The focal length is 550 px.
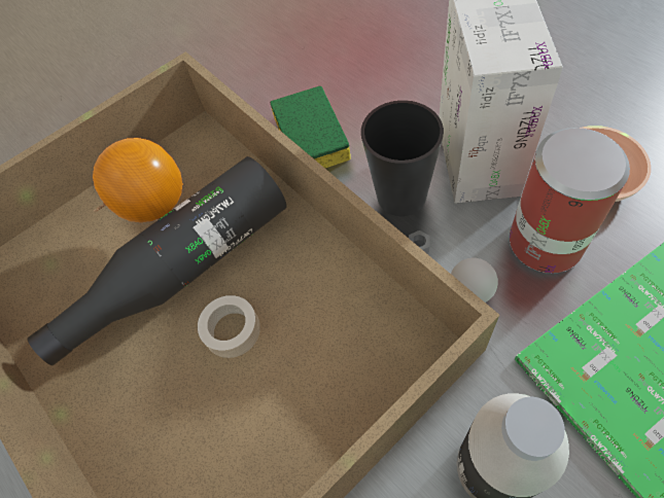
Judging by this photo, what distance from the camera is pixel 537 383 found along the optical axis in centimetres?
43.1

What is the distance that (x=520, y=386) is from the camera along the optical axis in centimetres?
43.3

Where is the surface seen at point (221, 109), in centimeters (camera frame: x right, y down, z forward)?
(-11.1, -14.1, 55.8)

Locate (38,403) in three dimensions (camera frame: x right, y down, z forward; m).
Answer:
(-0.237, 0.125, 0.464)

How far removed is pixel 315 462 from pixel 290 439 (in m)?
0.026

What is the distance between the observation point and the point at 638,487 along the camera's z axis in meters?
0.380

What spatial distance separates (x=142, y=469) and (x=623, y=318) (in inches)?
15.59

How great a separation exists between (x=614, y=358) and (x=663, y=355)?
0.038m

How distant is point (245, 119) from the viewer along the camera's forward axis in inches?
20.44

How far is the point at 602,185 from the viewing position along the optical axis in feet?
1.223

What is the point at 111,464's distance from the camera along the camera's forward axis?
1.434 ft

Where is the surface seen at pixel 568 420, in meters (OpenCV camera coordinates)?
(0.181, 0.130, 0.415)

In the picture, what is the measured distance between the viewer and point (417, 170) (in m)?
0.447

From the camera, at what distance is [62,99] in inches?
25.53

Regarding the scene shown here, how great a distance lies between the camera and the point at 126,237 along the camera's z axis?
54.0 cm

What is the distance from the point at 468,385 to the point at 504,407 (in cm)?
12.6
